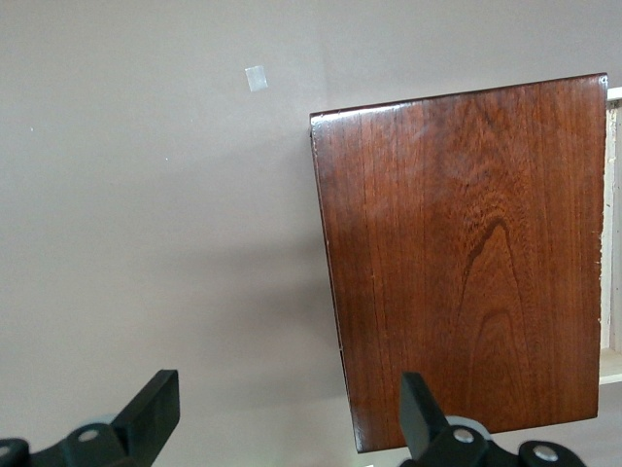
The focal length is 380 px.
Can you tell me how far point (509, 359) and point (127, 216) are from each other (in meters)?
0.52

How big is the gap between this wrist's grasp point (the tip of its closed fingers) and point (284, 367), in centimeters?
45.8

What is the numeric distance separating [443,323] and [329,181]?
175 millimetres

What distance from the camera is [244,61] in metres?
0.50

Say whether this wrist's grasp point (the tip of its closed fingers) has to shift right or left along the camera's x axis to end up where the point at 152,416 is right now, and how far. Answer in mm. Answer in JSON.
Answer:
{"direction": "left", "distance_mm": 45}

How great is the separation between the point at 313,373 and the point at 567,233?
41.1 cm

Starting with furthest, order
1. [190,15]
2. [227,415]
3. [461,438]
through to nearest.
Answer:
[227,415] → [190,15] → [461,438]

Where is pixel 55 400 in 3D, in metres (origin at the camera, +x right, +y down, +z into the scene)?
(-0.414, 0.261, 0.599)

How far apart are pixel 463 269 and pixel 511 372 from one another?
124 mm

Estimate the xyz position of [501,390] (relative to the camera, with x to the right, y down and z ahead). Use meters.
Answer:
(0.191, 0.156, 0.380)

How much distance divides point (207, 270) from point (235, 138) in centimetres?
19.7

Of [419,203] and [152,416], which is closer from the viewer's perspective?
[152,416]

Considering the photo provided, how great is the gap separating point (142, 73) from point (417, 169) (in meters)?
0.40

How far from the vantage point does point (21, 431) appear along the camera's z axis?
0.61 m

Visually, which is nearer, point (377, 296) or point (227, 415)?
point (377, 296)

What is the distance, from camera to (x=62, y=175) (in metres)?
0.52

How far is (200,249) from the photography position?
1.817 feet

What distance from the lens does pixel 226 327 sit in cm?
58.1

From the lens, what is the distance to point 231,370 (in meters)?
0.60

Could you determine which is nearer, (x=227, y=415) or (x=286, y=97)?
(x=286, y=97)

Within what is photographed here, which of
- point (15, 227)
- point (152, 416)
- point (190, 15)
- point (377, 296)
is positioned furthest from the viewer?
point (15, 227)

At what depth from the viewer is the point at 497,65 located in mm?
512

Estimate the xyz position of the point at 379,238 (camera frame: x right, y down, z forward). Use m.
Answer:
(0.059, 0.001, 0.342)

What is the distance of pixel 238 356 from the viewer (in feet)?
1.94

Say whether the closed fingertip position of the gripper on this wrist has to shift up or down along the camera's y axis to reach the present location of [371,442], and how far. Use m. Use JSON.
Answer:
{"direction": "down", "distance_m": 0.150}

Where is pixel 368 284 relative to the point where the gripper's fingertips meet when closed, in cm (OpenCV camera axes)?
(6.1, -1.9, 18.7)

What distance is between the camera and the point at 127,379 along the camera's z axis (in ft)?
1.95
